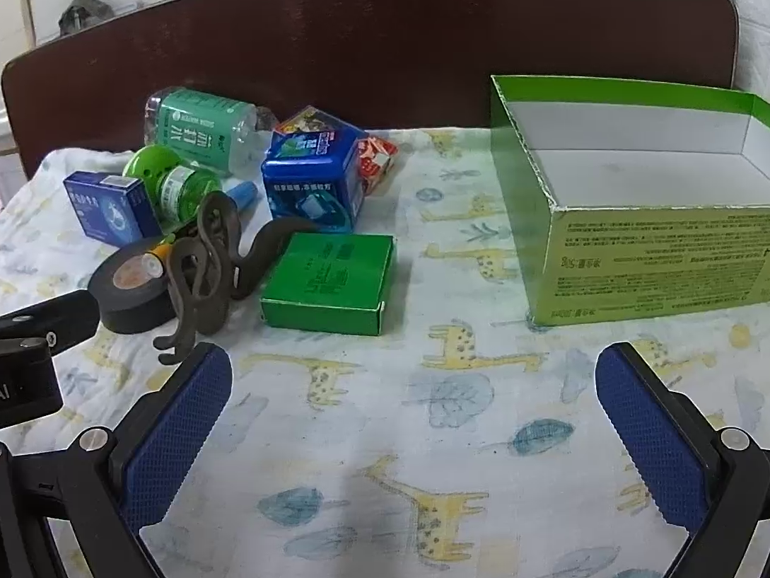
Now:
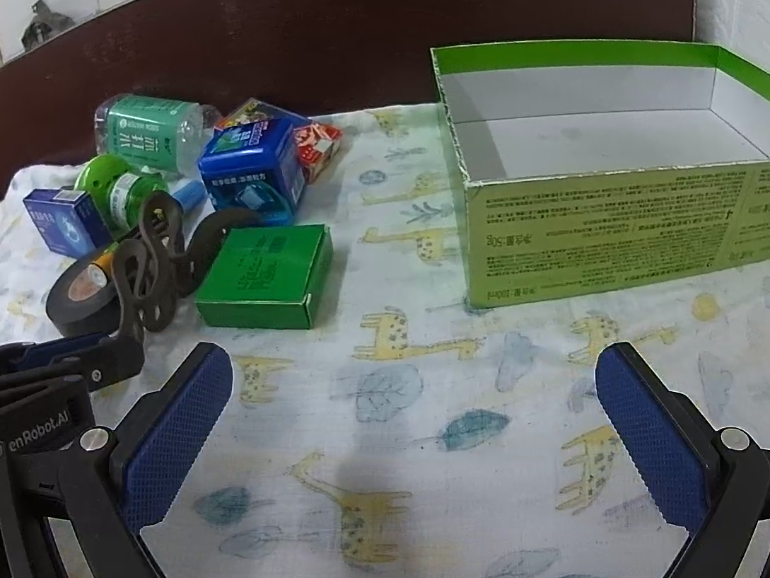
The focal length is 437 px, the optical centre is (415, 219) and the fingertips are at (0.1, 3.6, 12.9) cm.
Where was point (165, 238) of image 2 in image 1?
[222, 237]
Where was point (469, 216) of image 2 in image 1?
[551, 237]
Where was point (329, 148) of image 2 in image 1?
[386, 163]
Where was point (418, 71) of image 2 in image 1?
[463, 96]
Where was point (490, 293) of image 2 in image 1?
[554, 312]
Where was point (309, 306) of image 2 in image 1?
[382, 314]
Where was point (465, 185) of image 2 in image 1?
[551, 209]
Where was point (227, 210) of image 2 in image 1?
[289, 216]
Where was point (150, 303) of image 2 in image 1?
[211, 303]
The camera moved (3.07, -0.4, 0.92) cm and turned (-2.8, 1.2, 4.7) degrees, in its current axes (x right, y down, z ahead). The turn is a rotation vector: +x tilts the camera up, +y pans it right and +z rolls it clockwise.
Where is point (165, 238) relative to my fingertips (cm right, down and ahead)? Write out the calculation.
Same point in image 1: (222, 237)
Lens distortion: too large to triangulate
Depth ≈ 22.2 cm
Right of the camera ≈ -14.3 cm
Down from the camera ≈ 1.1 cm
From the fingertips = (right, down, depth) - fingertips = (-14.3, 1.1, 22.2) - (0.1, 3.6, 12.9) = (-14.4, -2.5, 9.3) cm
Is that point where the fingertips would close? no
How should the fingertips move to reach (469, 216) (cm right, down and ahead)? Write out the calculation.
Same point in image 1: (551, 237)
Lens distortion: small
With the camera's turn undone = (551, 237) rotated by (2.8, -1.2, -4.7) degrees = (541, 205)
Shift in x = 541 - 469 = 72 px
Pixels from centre = 541 - 415 = 126 px
Depth = (focal length · move right - pixels from centre · move ahead) / shift = (437 · 3.07 - 126 · 0.92) / 72 = (1341.59 - 115.92) / 72 = 1225.67 / 72 = 17.0 cm
Right of the camera = (x - centre x) · depth / focal length = (469 - 415) · 17.0 / 437 = 2.1 cm
Down from the camera = (y - centre y) · depth / focal length = (216 - 219) · 17.0 / 437 = -0.1 cm
From the fingertips = (right, down, depth) - fingertips = (2.1, -0.1, 17.0) - (0.1, 3.6, 12.9) = (2.0, -3.7, 4.1) cm
Is that point where the fingertips would close? no
